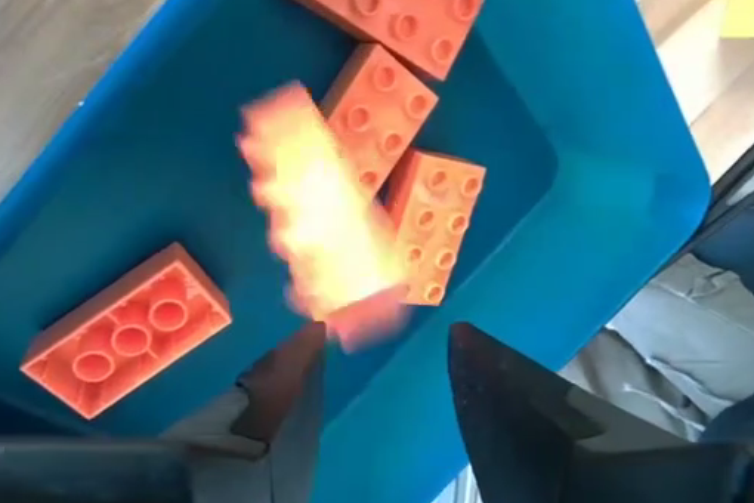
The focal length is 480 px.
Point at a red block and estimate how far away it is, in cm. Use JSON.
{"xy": [158, 312], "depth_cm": 17.0}
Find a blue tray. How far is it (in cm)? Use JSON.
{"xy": [556, 111], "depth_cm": 21.0}
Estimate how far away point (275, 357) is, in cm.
8.5
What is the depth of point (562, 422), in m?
0.064
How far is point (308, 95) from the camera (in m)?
0.179
